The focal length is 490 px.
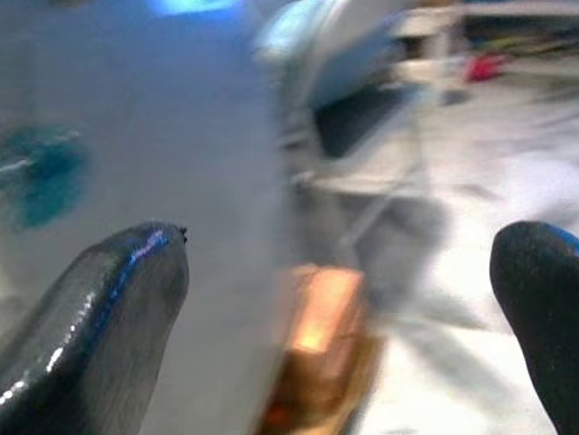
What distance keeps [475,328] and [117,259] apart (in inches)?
43.29

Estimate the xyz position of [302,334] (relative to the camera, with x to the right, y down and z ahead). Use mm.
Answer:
(24, 206, 860)

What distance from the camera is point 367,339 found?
1002mm

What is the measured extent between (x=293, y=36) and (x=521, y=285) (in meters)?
0.798

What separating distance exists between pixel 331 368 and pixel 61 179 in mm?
634

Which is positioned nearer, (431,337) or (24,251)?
(24,251)

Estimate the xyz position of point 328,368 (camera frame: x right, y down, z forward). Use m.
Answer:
(0.070, 0.266, 0.853)

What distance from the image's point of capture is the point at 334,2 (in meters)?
0.773

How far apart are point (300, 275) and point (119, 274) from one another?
0.807 meters

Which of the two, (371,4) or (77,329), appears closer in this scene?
(77,329)

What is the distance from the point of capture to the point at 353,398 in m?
0.888

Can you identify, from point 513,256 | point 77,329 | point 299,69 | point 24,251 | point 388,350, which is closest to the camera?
point 77,329

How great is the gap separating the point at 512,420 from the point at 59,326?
3.290ft

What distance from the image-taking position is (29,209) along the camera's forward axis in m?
0.330

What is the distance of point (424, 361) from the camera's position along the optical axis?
1003 mm

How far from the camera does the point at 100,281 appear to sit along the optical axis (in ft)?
0.231

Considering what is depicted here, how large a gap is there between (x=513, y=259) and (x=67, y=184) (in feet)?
1.097

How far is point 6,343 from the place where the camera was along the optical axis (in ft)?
0.206

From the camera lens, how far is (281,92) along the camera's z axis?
33.49 inches

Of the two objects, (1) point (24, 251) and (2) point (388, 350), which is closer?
(1) point (24, 251)

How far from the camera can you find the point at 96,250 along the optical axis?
0.259 ft

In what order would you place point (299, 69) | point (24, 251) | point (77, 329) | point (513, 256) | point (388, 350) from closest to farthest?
point (77, 329)
point (513, 256)
point (24, 251)
point (299, 69)
point (388, 350)

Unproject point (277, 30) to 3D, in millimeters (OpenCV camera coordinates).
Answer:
(-19, -318, 829)
